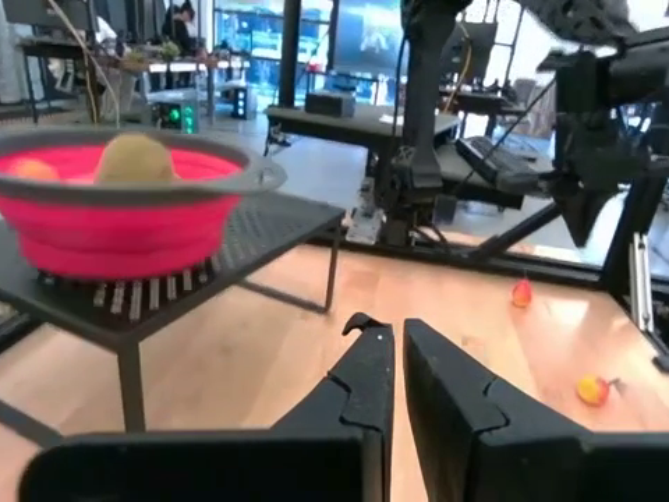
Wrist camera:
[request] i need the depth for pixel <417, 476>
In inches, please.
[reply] Somewhere near 14 inches.
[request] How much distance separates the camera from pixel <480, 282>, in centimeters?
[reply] 70 centimeters or so.
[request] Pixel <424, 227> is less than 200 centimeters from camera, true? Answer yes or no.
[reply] yes
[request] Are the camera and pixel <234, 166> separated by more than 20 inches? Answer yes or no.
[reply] no
